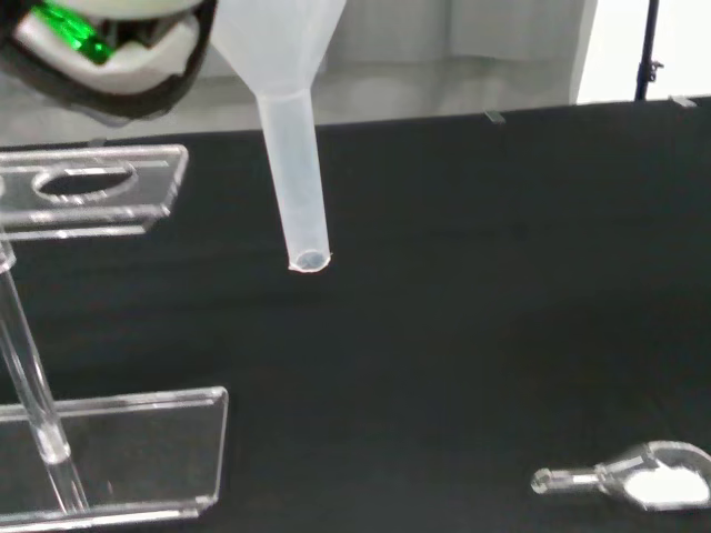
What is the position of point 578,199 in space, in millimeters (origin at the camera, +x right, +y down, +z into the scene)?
(230, -72, 714)

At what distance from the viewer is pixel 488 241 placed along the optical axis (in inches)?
25.23

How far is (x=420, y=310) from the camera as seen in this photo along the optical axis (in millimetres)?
548

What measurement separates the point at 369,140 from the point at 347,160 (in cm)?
6.7

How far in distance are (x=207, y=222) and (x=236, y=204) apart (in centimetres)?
4.5

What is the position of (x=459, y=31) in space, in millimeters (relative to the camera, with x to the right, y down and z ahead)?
(158, -371, 1071)

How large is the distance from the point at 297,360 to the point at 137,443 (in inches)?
4.88

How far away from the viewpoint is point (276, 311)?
0.549m

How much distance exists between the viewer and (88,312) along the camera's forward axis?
54.9cm

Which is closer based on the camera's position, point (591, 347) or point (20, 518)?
point (20, 518)

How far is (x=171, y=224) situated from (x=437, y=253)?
264mm

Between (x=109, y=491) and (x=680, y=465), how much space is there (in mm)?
326

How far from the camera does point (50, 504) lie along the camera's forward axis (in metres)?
0.386

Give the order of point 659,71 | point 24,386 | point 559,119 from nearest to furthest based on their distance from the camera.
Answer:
point 24,386
point 559,119
point 659,71

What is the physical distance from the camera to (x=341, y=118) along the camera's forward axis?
107.4 centimetres

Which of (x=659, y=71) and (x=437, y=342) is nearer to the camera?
(x=437, y=342)

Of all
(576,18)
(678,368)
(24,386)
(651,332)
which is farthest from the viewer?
(576,18)

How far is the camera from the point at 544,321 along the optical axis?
53.4 cm

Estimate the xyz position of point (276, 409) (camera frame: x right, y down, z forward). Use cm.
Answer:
(-5.5, 9.5, 45.3)

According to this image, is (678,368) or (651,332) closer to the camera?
(678,368)

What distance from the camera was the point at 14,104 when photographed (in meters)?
1.060

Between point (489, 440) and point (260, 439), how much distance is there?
0.144m

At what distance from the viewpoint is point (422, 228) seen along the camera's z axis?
26.19 inches
